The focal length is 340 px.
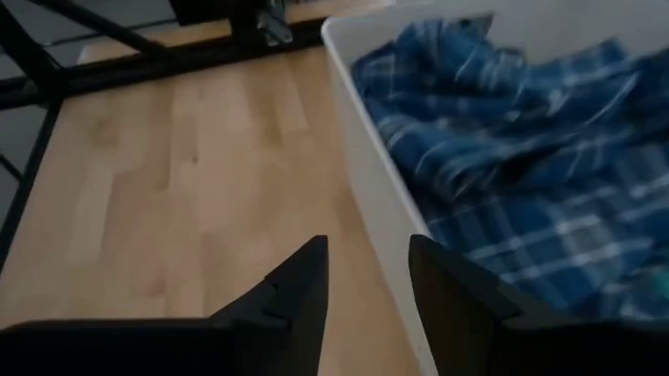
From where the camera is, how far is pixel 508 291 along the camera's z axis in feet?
0.22

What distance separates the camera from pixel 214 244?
42.7 centimetres

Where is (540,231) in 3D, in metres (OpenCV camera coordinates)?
(0.123, 0.025, 0.203)

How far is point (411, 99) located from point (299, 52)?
1.702 feet

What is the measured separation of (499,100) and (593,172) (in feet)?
0.26

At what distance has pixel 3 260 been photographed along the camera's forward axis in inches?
16.84

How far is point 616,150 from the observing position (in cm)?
22.1

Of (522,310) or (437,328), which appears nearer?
(522,310)

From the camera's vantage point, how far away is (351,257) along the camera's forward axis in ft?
1.34

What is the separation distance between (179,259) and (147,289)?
0.05 metres

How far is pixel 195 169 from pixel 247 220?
0.429 ft

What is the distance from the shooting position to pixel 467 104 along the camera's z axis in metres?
0.22

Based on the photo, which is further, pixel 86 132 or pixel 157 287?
pixel 86 132

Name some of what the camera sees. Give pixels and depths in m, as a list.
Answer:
- plaid cloth (502, 166): 0.195 m

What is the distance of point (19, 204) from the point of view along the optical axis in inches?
19.02

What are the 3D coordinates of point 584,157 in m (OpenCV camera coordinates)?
(0.154, -0.020, 0.208)

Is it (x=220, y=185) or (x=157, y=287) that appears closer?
(x=157, y=287)

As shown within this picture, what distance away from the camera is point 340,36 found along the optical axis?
312 mm
